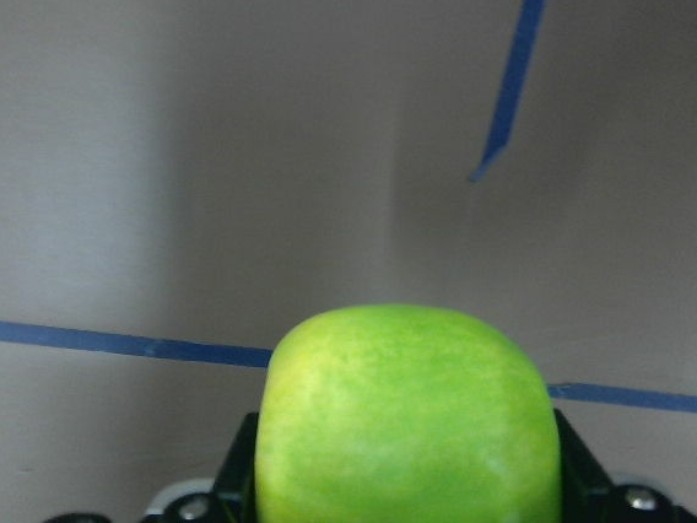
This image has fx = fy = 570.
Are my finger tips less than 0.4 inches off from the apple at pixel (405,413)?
nope
